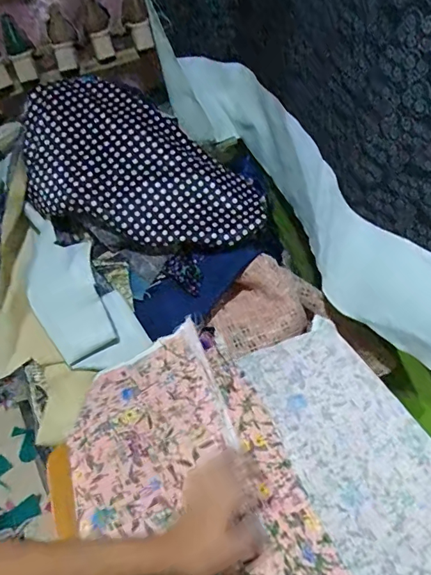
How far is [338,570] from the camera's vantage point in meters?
0.515

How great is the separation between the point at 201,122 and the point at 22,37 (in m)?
0.667

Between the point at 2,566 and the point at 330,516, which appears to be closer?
the point at 2,566

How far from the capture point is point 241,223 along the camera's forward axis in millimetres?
917

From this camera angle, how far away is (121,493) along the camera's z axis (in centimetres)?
57.2

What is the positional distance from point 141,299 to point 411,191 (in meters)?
0.536

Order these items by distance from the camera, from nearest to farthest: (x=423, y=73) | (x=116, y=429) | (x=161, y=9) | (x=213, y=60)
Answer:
(x=423, y=73), (x=116, y=429), (x=161, y=9), (x=213, y=60)

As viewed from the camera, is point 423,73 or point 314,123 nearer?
point 423,73

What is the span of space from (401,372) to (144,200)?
625mm

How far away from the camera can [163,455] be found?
613mm

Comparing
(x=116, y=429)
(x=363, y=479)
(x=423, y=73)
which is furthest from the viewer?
(x=116, y=429)

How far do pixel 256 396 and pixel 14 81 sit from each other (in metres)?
0.971

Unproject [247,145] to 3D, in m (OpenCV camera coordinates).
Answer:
(0.091, -0.410, 1.331)

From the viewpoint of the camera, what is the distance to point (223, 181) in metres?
0.943

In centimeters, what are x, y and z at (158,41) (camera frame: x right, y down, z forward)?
(-13.7, -59.4, 112.0)

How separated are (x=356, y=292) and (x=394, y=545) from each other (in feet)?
1.386

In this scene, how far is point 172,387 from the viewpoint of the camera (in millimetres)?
681

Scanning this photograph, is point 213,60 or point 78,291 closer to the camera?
point 78,291

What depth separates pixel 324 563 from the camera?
0.521 metres

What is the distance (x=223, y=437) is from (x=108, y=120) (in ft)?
2.228

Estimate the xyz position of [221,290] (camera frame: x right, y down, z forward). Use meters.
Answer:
(0.013, 0.006, 0.952)

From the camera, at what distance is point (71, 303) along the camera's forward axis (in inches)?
36.54

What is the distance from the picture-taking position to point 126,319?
938 mm
